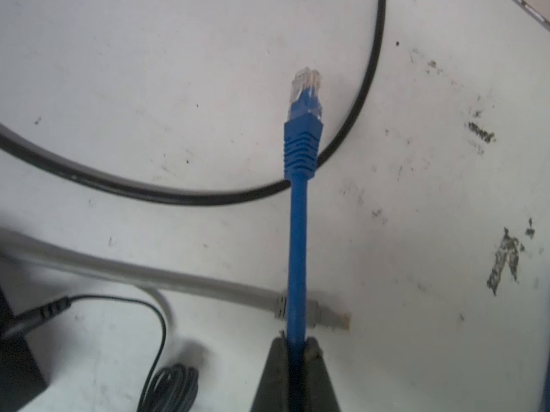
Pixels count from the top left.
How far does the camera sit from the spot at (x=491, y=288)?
Approximately 19.8 cm
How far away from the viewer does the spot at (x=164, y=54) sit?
Approximately 17.0 cm
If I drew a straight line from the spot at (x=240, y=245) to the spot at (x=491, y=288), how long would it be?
Approximately 17.8 cm
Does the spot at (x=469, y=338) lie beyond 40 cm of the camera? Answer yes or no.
No
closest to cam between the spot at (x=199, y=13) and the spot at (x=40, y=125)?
The spot at (x=40, y=125)
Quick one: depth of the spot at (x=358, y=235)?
Approximately 18.1 cm
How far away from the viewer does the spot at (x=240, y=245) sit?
Approximately 16.6 cm
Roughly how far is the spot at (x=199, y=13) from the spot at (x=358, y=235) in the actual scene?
Approximately 16.5 cm
